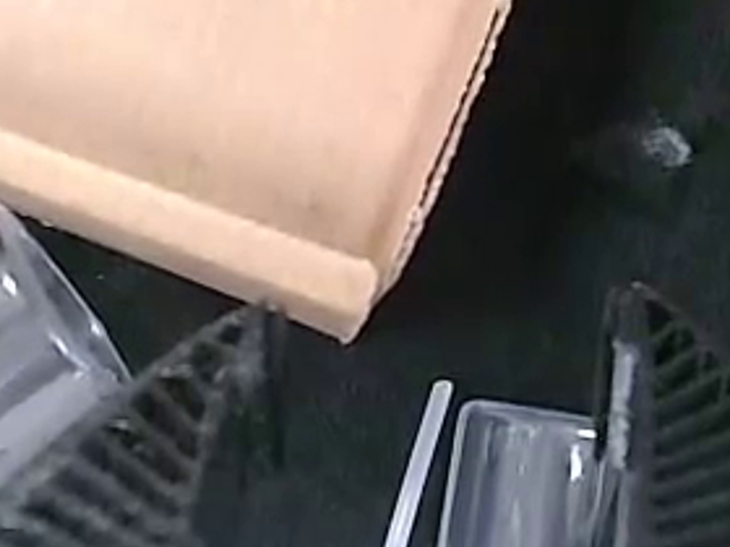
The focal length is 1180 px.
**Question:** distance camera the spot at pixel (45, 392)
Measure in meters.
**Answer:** Approximately 0.185 m

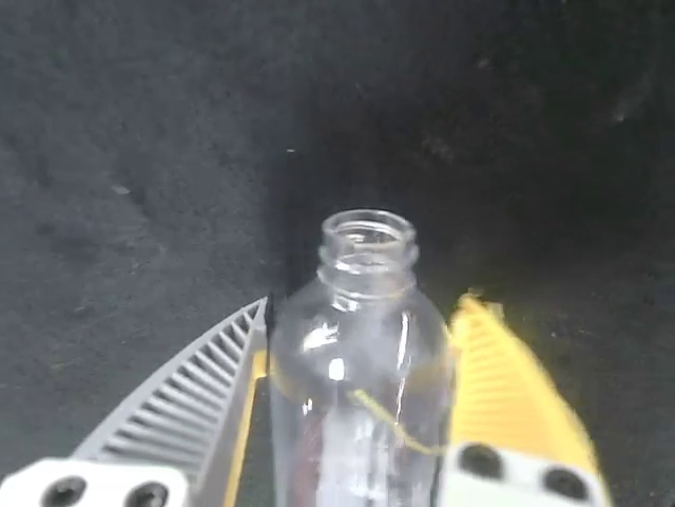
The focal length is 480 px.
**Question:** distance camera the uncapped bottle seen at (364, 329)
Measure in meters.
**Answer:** Approximately 0.109 m

